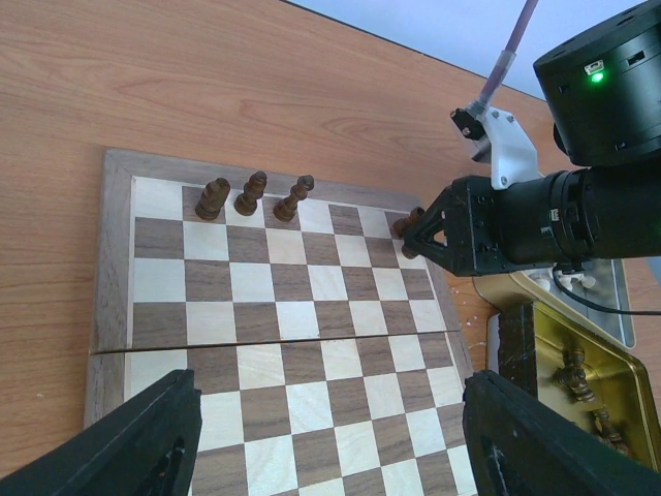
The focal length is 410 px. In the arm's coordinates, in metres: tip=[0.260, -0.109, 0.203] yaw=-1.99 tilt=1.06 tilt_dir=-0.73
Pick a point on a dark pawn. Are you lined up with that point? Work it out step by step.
Dark pawn: pixel (285, 209)
Spot straight below the gripper: (188, 451)
Offset right in the image ≈ 0.042 m
Offset up in the image ≈ 0.171 m
Image right, in the arm's axes = (cos(yaw), sin(yaw)) = (cos(-1.99), sin(-1.99)) = (-0.407, -0.913)
Image up, in the arm's axes = (-sin(yaw), cos(yaw)) = (0.913, -0.407)
Move = offset right × image right + offset up × image up = 0.042 × (-0.407, -0.913) + 0.171 × (0.913, -0.407) = (0.139, -0.108) m
Goal = tip + move = (0.260, -0.109) + (0.139, -0.108) = (0.399, -0.217) m
Distance to move = √(0.139² + (-0.108)²) = 0.176 m
Lined up (within 0.02 m)? 0.176 ≥ 0.02, so no
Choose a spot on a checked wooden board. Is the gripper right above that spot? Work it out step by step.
Checked wooden board: pixel (317, 345)
Spot straight below the gripper: (188, 451)
Offset right in the image ≈ 0.078 m
Offset up in the image ≈ 0.072 m
Image right, in the arm's axes = (cos(yaw), sin(yaw)) = (cos(-1.99), sin(-1.99)) = (-0.407, -0.913)
Image up, in the arm's axes = (-sin(yaw), cos(yaw)) = (0.913, -0.407)
Move = offset right × image right + offset up × image up = 0.078 × (-0.407, -0.913) + 0.072 × (0.913, -0.407) = (0.034, -0.101) m
Goal = tip + move = (0.260, -0.109) + (0.034, -0.101) = (0.294, -0.210) m
Distance to move = √(0.034² + (-0.101)²) = 0.107 m
Lined up (within 0.02 m)? 0.107 ≥ 0.02, so no
